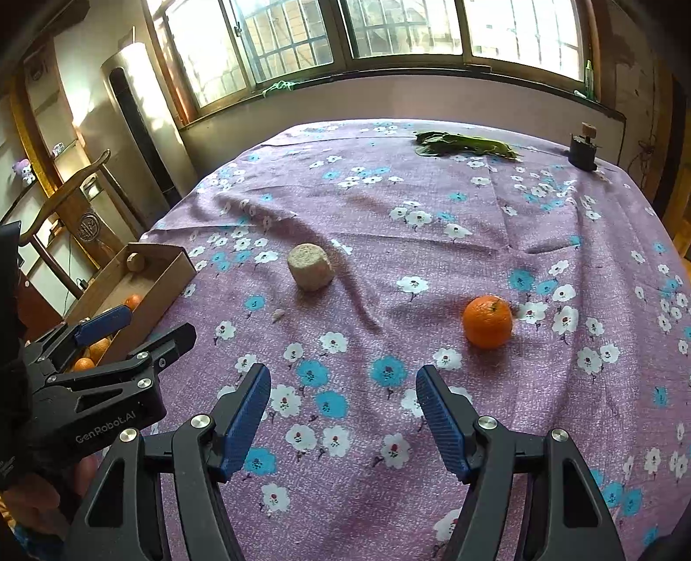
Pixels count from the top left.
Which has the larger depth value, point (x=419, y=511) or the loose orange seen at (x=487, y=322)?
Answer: The loose orange seen at (x=487, y=322)
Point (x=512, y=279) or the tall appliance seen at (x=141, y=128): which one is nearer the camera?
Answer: Point (x=512, y=279)
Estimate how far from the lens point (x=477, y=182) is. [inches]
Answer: About 12.3in
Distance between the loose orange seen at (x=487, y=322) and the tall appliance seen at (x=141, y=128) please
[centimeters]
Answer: About 208.8cm
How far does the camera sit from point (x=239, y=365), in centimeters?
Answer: About 19.5cm
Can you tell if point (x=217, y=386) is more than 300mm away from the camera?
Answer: Nope
